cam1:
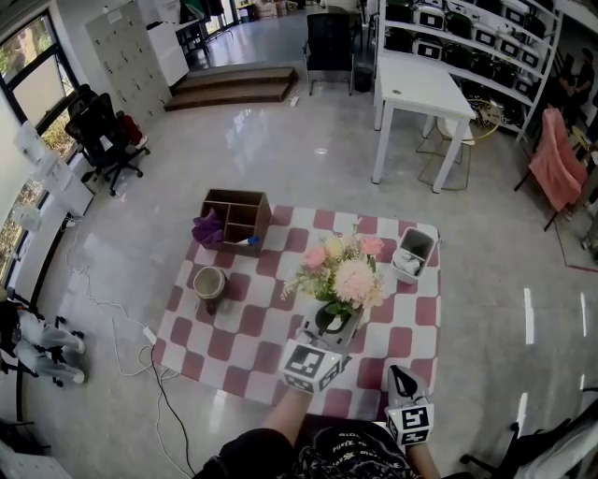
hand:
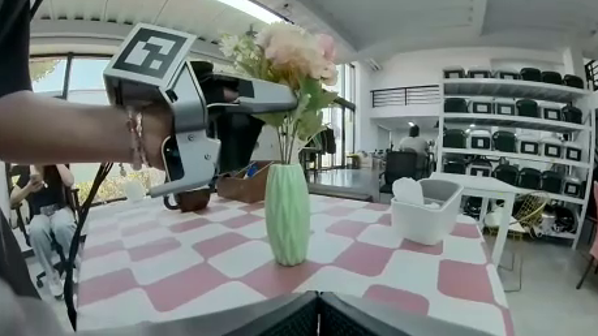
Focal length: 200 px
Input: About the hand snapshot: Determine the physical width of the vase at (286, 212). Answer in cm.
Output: 5.3 centimeters
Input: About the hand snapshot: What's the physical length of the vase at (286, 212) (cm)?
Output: 12.4 centimeters
